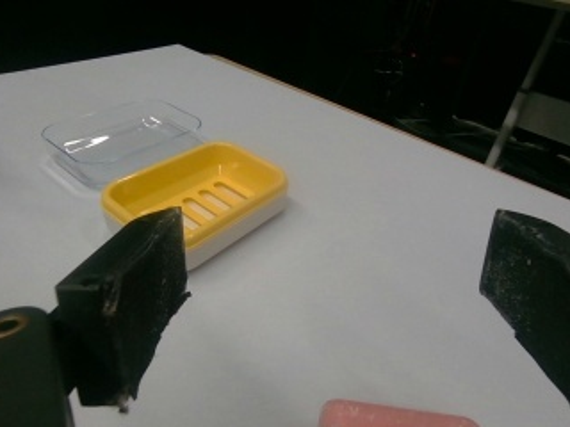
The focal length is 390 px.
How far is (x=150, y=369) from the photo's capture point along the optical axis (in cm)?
21.9

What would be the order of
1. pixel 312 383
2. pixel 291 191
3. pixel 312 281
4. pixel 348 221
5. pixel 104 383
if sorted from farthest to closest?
pixel 291 191 → pixel 348 221 → pixel 312 281 → pixel 312 383 → pixel 104 383

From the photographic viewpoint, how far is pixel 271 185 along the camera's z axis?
0.308 m

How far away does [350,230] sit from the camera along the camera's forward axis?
331mm

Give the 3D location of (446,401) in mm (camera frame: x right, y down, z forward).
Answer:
(92, 107, 217)

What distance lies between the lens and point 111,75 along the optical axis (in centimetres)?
56.3

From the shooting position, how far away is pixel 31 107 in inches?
18.07

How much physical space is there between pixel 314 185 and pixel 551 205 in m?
0.246

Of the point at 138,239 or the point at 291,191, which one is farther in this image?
the point at 291,191

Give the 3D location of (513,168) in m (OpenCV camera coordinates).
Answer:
(1.036, -0.206, 1.716)

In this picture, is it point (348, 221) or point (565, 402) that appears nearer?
point (565, 402)

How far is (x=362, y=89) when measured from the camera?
1.817 meters

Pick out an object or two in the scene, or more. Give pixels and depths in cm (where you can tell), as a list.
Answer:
- clear plastic lid (120,137)
- soap bar (394,415)
- yellow slotted soap dish (196,201): 32.7 cm

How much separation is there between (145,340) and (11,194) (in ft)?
1.088

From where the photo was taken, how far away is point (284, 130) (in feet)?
1.535

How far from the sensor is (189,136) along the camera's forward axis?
436 mm

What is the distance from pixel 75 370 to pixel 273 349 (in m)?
0.183

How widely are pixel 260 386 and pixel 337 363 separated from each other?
0.156 ft
